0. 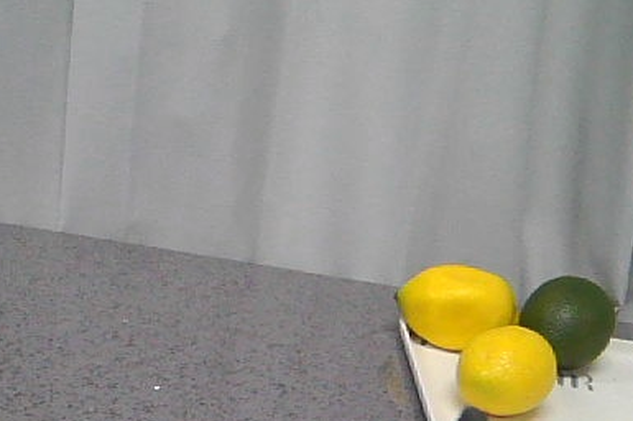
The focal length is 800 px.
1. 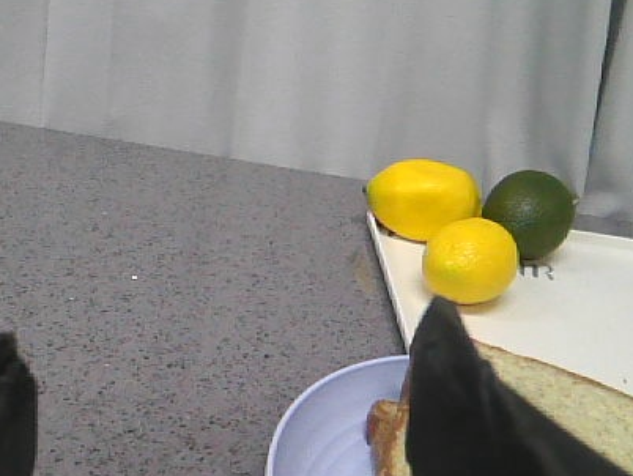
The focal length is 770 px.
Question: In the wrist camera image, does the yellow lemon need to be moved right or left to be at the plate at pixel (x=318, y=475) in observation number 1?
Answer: left

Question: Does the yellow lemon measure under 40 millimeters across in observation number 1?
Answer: No.

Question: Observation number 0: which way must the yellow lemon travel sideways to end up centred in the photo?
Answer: left

